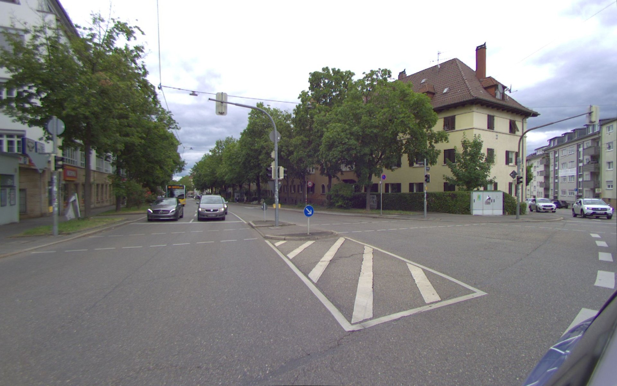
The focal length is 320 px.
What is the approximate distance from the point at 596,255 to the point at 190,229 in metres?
14.3

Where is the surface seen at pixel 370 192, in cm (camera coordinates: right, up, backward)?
(714, -34, -3428)

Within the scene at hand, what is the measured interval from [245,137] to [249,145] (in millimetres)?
3213

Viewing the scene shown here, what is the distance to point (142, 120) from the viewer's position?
2861cm

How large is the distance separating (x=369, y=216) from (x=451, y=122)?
1269 centimetres

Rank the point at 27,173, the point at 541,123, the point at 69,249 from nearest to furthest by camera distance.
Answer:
the point at 69,249, the point at 541,123, the point at 27,173

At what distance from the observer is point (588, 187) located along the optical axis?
189ft

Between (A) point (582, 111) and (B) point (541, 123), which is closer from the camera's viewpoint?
(A) point (582, 111)

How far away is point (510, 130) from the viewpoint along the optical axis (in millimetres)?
29866

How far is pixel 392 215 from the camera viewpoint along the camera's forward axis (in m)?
22.5

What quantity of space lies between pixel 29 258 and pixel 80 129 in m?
11.7

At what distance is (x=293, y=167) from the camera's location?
1615 inches

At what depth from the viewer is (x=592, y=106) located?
1722 centimetres

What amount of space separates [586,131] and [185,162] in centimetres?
8309

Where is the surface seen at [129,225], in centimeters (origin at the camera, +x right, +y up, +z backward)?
(-920, -181, -1683)

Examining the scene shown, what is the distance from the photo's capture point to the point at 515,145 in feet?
99.7

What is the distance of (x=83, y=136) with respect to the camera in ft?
55.7

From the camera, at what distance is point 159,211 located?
19670mm

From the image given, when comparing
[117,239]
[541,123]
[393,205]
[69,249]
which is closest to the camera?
[69,249]

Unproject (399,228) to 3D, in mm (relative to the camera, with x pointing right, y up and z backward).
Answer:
(4259, -1674, -14202)

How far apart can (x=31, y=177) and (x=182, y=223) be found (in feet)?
43.7

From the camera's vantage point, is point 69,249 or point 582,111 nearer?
point 69,249

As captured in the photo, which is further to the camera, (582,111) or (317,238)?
(582,111)
